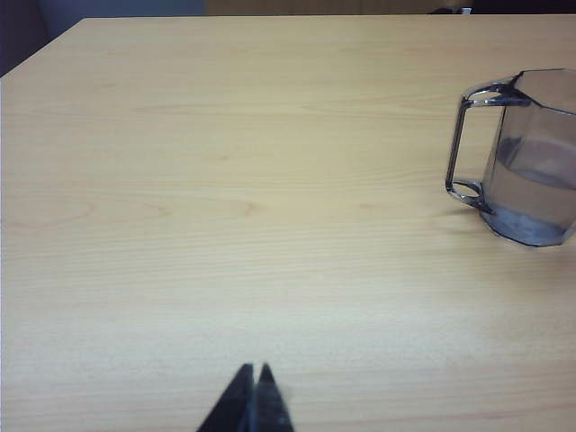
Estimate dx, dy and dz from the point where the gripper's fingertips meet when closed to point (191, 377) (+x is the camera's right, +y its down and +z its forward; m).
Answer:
(-0.047, 0.048, 0.125)

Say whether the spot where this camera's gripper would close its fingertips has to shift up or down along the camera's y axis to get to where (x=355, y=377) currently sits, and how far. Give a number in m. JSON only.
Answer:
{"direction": "down", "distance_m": 0.048}

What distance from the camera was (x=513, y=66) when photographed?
0.577 metres

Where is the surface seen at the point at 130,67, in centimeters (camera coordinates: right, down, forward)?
(-23.3, -21.0, 57.9)

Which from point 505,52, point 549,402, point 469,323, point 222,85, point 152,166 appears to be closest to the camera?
point 549,402

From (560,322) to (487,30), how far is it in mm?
632

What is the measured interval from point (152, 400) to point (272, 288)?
93 mm

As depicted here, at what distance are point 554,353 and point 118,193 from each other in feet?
1.093

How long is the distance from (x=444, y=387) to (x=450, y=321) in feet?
0.143

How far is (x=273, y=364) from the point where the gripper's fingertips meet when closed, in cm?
13.7

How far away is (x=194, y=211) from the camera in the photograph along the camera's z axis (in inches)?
12.92

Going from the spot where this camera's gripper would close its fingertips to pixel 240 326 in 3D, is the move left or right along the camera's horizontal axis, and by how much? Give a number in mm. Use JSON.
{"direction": "left", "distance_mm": 24}

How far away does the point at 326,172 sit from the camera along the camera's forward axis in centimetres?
37.2

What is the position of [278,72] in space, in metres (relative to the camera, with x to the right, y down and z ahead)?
(-0.024, -0.199, 0.563)

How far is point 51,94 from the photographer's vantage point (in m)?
0.507

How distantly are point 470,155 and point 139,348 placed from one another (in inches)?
13.01

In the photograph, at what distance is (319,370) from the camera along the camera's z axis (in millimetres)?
222

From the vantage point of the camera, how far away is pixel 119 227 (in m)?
0.315

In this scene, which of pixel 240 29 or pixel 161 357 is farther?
pixel 240 29

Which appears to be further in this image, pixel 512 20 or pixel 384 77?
pixel 512 20

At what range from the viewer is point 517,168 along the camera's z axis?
26.7cm

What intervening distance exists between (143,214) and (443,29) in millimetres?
631

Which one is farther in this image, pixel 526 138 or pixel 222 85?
pixel 222 85

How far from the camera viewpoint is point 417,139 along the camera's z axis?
0.417 m

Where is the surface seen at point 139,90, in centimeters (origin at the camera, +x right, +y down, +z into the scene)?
(-19.8, -16.0, 51.8)

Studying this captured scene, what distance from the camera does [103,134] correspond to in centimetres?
42.9

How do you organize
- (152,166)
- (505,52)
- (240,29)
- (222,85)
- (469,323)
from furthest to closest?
(240,29) → (505,52) → (222,85) → (152,166) → (469,323)
